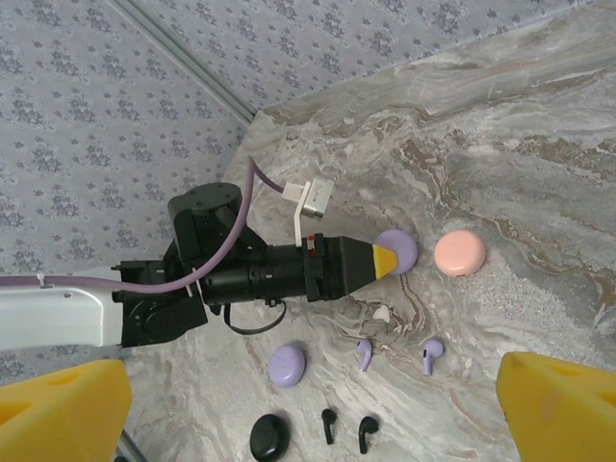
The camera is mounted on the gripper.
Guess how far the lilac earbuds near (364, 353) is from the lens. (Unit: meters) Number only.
0.40
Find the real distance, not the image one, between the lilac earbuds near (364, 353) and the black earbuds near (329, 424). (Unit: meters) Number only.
0.08
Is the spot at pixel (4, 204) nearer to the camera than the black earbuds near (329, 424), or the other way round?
black earbuds near (329, 424)
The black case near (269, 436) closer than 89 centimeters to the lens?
yes
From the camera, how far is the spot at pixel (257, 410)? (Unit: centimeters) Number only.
46
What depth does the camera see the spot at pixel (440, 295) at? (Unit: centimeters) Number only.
38
